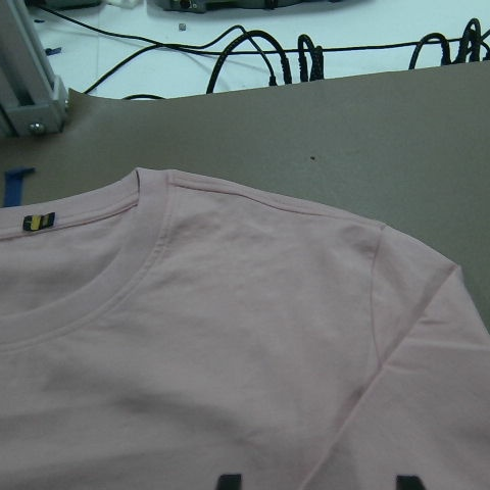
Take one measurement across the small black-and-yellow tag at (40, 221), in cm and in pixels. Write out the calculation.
True size: about 1.7 cm
Edges: (23, 224), (53, 220)
Size in the image = sqrt((53 - 23)^2 + (224 - 220)^2) = 30 px
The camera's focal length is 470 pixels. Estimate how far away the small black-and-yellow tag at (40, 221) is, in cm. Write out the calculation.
Distance = focal length * true size / size in the image = 470 * 1.7 / 30 = 26.6 cm
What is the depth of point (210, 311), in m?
0.242
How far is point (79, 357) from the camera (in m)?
0.227
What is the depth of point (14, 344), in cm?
23.1
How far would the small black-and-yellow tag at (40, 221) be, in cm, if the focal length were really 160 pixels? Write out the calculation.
Distance = focal length * true size / size in the image = 160 * 1.7 / 30 = 9.1 cm
